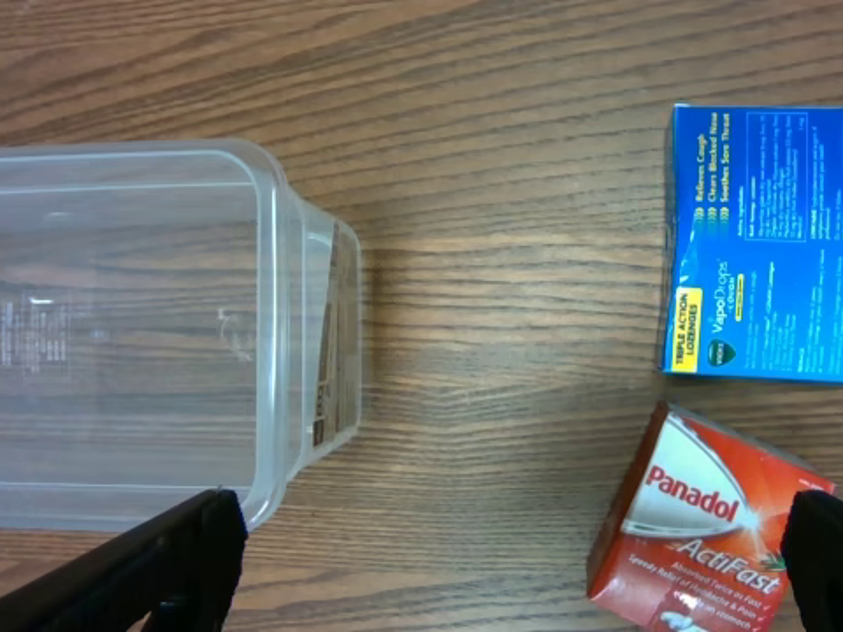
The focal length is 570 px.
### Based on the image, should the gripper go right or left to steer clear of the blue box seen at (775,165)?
left

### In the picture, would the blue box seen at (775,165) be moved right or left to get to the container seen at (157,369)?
left

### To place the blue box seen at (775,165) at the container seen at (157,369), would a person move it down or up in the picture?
down

